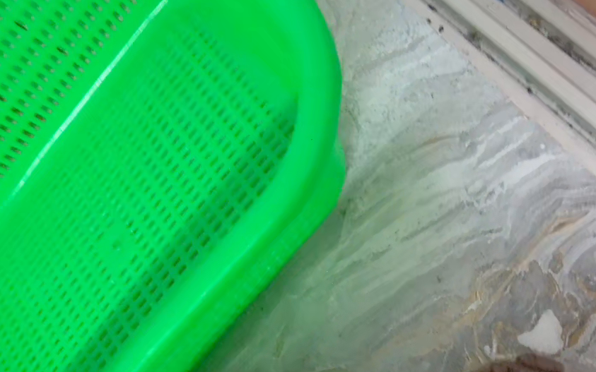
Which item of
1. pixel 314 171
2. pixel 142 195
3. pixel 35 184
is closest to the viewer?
pixel 314 171

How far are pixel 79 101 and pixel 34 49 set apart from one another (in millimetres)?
39

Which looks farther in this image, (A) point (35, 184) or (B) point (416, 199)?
(A) point (35, 184)

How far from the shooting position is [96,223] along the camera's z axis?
0.363 m

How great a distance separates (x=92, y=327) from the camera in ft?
1.127

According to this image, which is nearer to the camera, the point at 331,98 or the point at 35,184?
the point at 331,98

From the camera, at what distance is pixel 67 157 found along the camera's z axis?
39.3cm

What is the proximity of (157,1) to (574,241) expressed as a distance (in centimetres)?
30.6

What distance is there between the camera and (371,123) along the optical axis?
0.923 ft

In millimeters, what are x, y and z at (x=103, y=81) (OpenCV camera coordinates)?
(-128, -64, 389)

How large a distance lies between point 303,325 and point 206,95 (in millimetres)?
155

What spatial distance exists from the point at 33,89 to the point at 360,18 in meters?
0.225

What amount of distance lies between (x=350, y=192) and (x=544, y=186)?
0.107 meters

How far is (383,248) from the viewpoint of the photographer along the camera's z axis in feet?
0.848

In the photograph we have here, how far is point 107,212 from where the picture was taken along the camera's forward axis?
36.0cm

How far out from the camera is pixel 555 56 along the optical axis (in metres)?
0.279

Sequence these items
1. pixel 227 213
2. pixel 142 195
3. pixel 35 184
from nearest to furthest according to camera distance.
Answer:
pixel 227 213, pixel 142 195, pixel 35 184

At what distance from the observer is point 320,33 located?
7.58 inches

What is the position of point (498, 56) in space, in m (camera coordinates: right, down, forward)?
(0.120, -0.072, 0.278)

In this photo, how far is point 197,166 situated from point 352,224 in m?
0.112

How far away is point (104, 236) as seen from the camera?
356 mm

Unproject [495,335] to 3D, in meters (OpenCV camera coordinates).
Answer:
(0.098, 0.070, 0.216)
